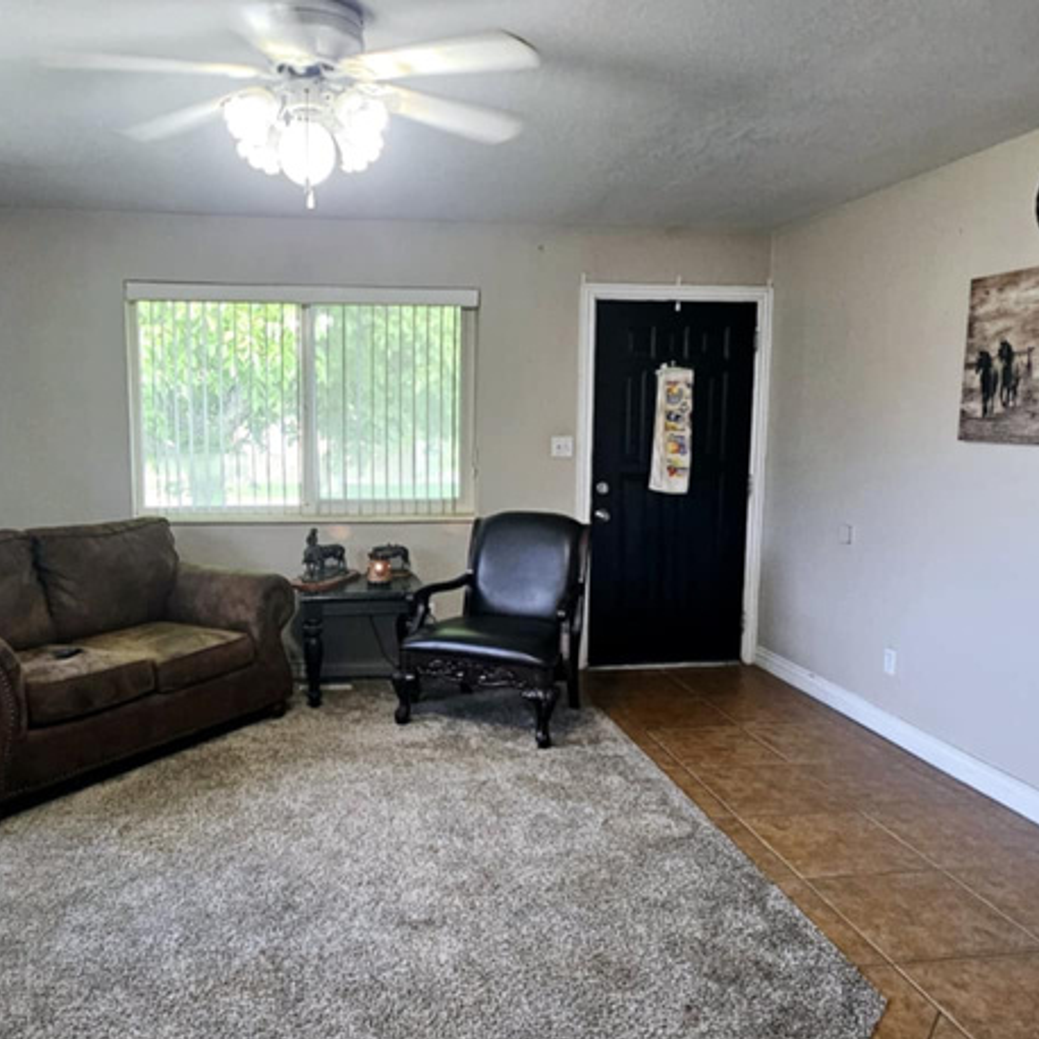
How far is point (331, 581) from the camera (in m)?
4.320
